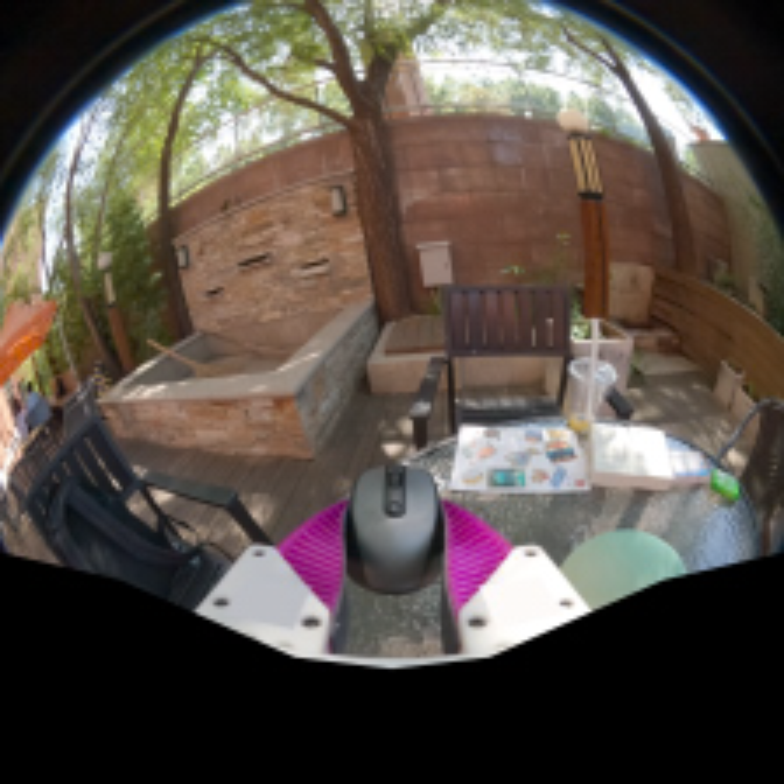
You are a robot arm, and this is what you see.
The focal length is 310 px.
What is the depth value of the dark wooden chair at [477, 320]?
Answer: About 105.8 cm.
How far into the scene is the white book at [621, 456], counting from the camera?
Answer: About 35.4 cm.
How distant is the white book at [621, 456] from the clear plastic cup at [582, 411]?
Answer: About 12.0 cm.
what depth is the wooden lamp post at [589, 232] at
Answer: About 153.6 cm.
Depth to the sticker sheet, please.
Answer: About 43.4 cm.
